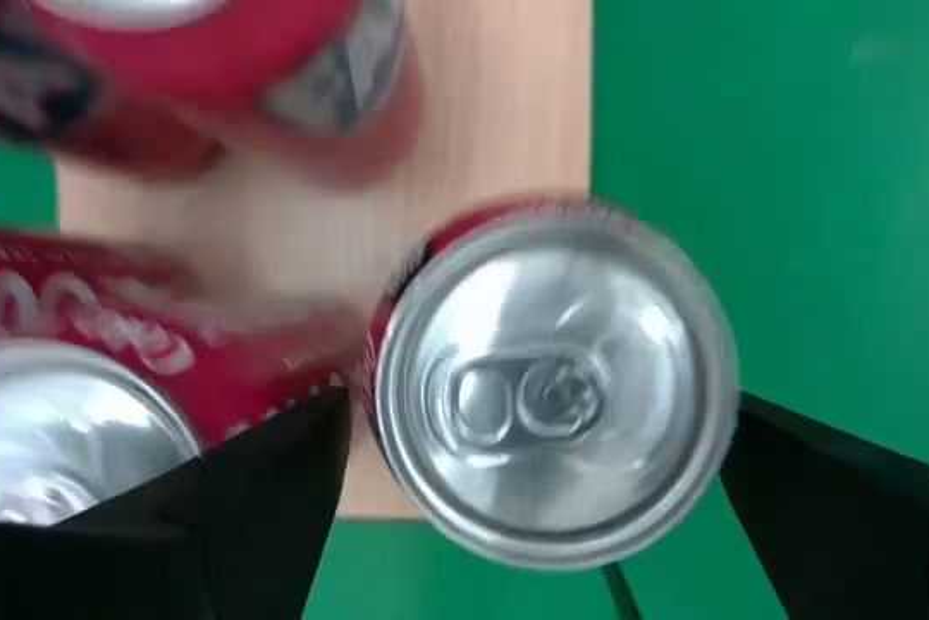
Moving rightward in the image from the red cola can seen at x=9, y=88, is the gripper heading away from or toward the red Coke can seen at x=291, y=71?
toward

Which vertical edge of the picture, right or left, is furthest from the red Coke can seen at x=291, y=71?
right

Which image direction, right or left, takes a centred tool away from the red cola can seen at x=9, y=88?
right

